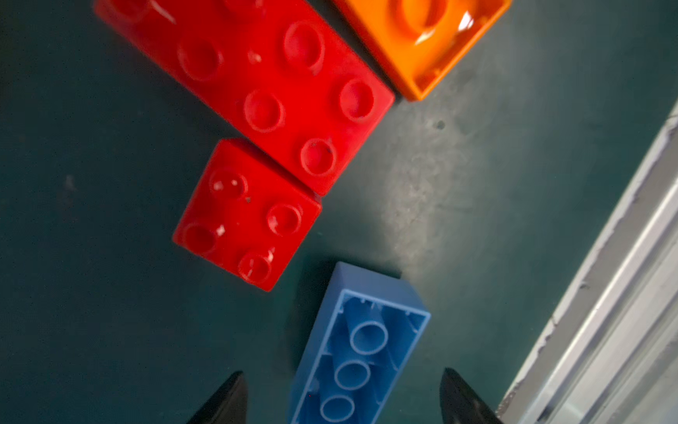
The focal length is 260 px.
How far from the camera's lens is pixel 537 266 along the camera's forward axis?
0.113 metres

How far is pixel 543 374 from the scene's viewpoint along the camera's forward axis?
0.132 metres

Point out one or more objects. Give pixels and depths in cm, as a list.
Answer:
- upturned blue lego (359,350): 8.8 cm

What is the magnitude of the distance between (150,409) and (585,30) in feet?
0.723

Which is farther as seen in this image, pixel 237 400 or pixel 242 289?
pixel 242 289

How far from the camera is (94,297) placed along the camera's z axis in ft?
0.324

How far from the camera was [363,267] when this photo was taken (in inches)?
4.11

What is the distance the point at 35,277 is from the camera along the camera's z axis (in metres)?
0.095

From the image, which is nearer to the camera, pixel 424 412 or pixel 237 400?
pixel 237 400

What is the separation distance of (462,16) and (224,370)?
0.150 metres

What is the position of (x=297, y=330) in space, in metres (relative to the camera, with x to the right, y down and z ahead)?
(-0.018, 0.048, 0.111)

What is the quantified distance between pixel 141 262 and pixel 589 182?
0.176m

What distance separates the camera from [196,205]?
70 millimetres

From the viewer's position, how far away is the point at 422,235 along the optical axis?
0.336 feet

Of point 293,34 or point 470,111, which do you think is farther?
point 470,111

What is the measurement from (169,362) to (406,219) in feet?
0.377

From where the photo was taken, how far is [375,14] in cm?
7.2

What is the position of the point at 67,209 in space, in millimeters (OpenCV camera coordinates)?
(-91, -1, 89)
